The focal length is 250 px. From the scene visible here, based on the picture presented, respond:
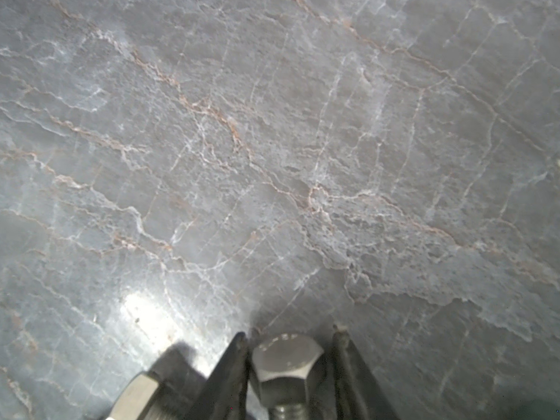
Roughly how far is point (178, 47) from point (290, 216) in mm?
86

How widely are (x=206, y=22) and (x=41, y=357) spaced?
150 mm

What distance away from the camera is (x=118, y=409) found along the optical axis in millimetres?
91

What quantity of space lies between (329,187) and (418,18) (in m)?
0.076

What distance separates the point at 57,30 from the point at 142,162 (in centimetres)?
7.5

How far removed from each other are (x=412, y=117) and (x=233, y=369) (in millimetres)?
108

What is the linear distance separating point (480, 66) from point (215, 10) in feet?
0.373

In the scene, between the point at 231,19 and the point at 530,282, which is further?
the point at 231,19

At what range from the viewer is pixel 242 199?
0.103 m

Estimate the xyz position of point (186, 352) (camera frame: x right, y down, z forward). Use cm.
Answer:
(-3.7, 5.2, 10.0)

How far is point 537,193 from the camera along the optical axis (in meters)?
0.092

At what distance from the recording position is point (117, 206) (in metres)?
0.109

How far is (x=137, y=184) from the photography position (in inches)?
4.27

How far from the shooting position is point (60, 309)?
0.353 ft

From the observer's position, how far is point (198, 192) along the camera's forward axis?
106mm

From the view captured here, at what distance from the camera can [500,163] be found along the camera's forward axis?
94mm

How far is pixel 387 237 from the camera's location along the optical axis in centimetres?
9.6

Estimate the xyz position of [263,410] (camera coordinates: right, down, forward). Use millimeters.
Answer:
(-6, 70, 95)

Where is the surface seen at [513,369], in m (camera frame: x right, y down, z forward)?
(0.083, 0.053, 0.088)
